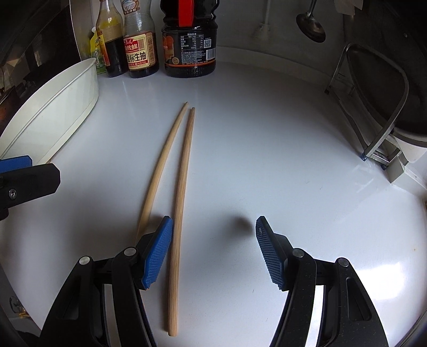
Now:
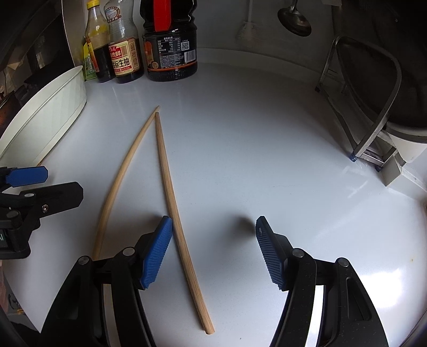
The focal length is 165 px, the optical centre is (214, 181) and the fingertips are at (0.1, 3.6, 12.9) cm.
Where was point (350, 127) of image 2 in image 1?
[360, 129]
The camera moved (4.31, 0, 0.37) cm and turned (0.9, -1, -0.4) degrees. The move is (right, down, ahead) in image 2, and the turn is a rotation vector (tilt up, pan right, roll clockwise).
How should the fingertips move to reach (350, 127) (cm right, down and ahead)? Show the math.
Match in image 1: (360, 129)
Lens distortion: too large to triangulate
Estimated depth ~ 17.6 cm
Right of the camera ~ 20.7 cm
Down from the camera ~ -8.3 cm
Offset = (right, down, depth) - fingertips = (20.7, -8.3, 17.6) - (0.1, 3.6, 12.9) = (20.6, -11.9, 4.7) cm
Is that point where the fingertips would close? no
